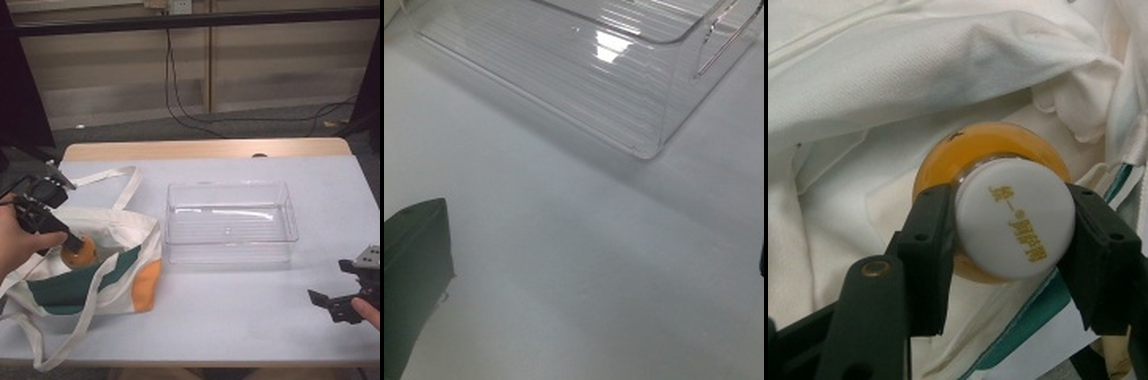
viewer distance to the canvas bag @ (779, 158):
0.205 metres
the spot at pixel (861, 157) vs the orange bottle @ (985, 143) farther:
The spot at pixel (861, 157)
point-to-point distance the canvas bag @ (779, 158)–the spot at pixel (971, 133):
0.134 metres
Euclidean the spot at pixel (965, 311)–the orange bottle @ (985, 143):
0.150 metres
the spot at pixel (971, 133) depth (from camera):
0.127 metres
camera depth of the spot at pixel (969, 211):
0.089 metres
range to the spot at pixel (965, 311):
0.236 metres
closest to lens, the spot at pixel (928, 92) or the spot at pixel (778, 227):
The spot at pixel (928, 92)
